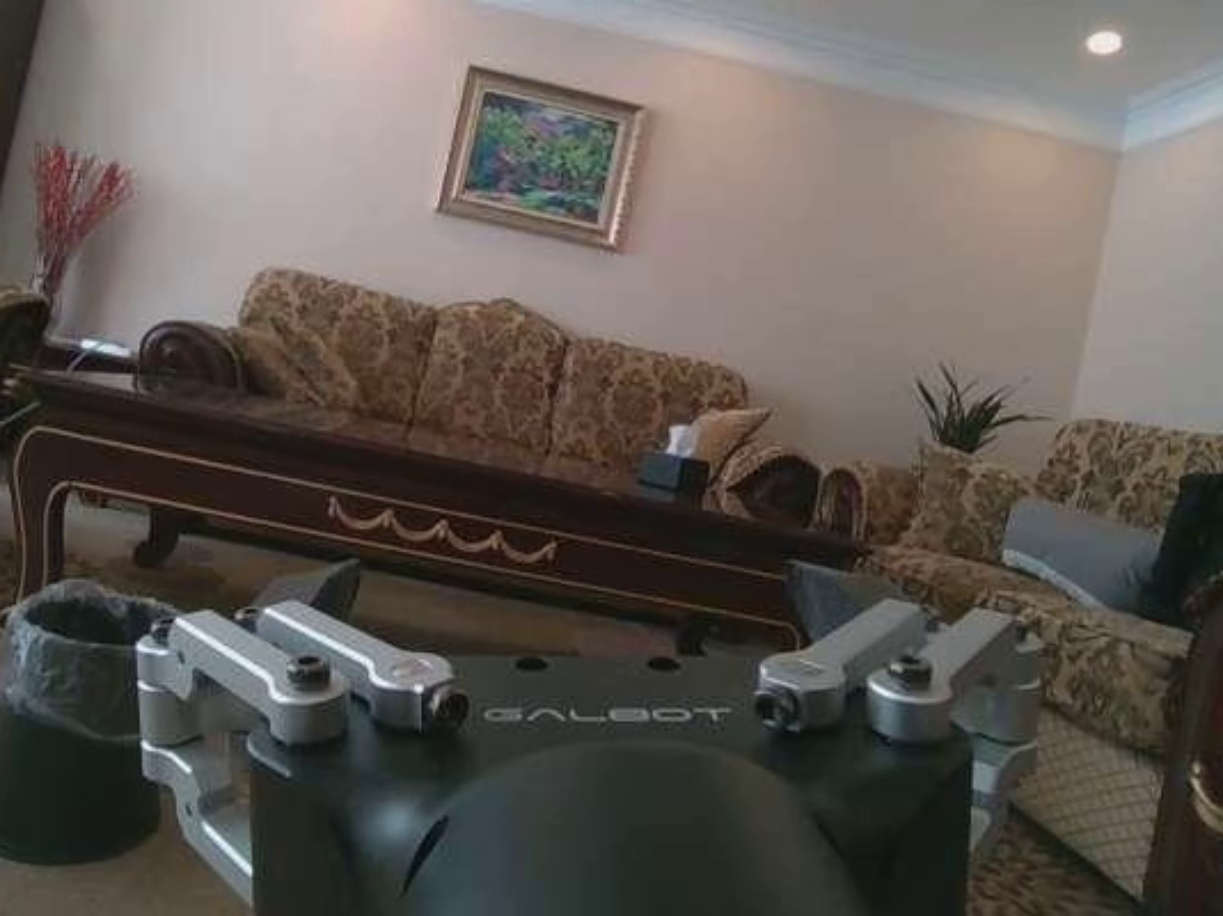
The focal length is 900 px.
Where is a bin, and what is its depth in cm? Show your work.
Location: (65, 722)
Edges: (53, 865), (110, 589)
Apparent size = √((110 - 53)² + (865 - 589)²) = 282 px
Physical size ≈ 34.4 cm
Depth = focal length × physical size / apparent size = 900 × 34.4 / 282 = 109.8 cm
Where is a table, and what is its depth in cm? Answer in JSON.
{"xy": [385, 491], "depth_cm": 176.7}
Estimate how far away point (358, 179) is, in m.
3.88
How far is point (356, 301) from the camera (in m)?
3.58
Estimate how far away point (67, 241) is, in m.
3.63
